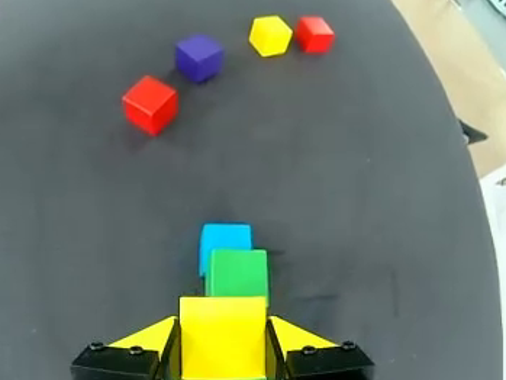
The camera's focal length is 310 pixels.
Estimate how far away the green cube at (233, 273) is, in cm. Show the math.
Real span ≈ 3.0 cm
Edges: (208, 273), (267, 273)
Apparent span = 267 - 208 = 59 px
Distance = focal length · real span / apparent span = 310 · 3.0 / 59 = 15.8 cm
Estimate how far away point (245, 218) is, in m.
0.226
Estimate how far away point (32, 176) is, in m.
0.206
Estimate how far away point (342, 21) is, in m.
0.342
